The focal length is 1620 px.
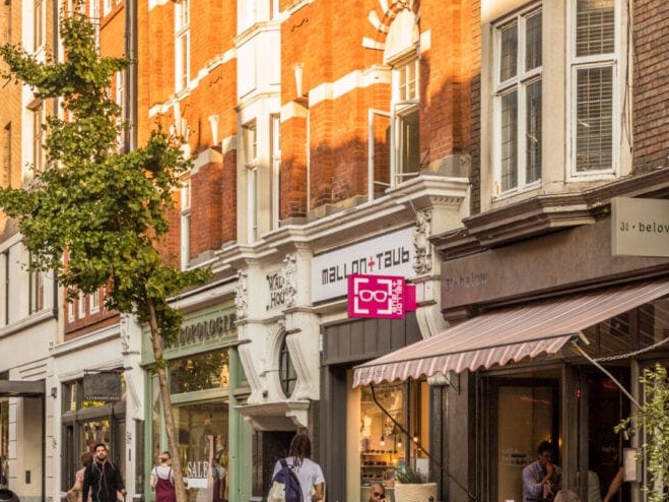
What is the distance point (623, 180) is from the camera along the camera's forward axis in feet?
54.7

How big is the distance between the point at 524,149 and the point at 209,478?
462 inches

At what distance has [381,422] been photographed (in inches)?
895

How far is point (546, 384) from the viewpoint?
772 inches

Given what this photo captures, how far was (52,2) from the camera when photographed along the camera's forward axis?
39867 millimetres

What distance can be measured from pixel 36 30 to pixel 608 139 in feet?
89.7

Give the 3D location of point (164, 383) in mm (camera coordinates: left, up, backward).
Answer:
(2010, -1572, -19102)

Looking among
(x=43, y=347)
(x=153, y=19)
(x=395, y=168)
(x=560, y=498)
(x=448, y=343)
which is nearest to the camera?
(x=560, y=498)

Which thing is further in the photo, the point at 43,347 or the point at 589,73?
the point at 43,347

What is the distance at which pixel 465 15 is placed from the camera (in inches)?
796

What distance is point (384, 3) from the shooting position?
22325 millimetres

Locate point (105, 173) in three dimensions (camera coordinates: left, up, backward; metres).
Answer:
(2.60, 0.88, -18.25)

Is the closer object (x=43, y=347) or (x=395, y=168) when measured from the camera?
(x=395, y=168)

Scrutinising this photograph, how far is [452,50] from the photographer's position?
2023 centimetres

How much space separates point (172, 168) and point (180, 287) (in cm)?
144

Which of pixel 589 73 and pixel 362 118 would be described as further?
pixel 362 118

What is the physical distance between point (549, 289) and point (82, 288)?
5.47 meters

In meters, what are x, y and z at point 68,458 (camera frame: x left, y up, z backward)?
(6.20, -4.85, -37.37)

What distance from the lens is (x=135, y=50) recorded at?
32.2 metres

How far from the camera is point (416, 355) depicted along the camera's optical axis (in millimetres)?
18107

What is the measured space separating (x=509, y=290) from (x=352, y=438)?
213 inches

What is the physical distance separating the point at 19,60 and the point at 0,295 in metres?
27.9

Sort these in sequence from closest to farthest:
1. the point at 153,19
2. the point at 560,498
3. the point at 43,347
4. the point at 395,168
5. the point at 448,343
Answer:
the point at 560,498 → the point at 448,343 → the point at 395,168 → the point at 153,19 → the point at 43,347
